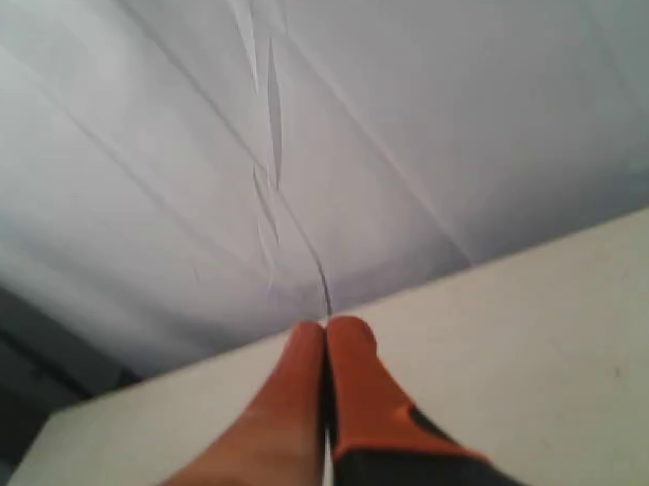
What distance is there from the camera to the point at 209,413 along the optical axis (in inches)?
28.67

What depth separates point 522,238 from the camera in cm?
64.9

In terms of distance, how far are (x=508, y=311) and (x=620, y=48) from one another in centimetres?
28.0

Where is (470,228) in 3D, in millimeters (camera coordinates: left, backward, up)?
(-183, -654, 19)

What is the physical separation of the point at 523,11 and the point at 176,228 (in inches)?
20.42

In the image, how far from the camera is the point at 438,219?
0.66 meters

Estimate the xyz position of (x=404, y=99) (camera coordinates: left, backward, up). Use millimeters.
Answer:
(-87, -556, 155)

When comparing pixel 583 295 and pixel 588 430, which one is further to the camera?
pixel 583 295

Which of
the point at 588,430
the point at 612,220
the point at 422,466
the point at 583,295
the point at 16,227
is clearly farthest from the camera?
the point at 16,227

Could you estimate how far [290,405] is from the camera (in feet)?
0.27

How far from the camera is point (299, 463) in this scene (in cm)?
6.7

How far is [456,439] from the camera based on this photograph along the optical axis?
49.1cm

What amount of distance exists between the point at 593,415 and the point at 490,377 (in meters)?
0.10

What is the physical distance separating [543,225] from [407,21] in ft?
0.97

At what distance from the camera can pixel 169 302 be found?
2.864 ft

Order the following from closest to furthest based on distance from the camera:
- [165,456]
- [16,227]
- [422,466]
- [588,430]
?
[422,466] → [588,430] → [165,456] → [16,227]

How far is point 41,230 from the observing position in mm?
808

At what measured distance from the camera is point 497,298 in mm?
596

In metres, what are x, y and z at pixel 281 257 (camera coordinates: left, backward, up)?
(0.062, -0.749, -0.021)

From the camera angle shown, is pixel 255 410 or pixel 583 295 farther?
pixel 583 295

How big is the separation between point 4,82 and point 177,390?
1.619ft

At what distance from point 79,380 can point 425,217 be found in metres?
0.87
